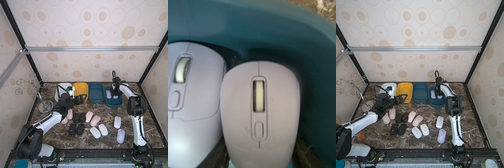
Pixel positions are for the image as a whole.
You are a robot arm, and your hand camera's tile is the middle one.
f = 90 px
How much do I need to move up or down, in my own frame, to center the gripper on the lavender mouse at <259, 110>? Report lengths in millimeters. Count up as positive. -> +47
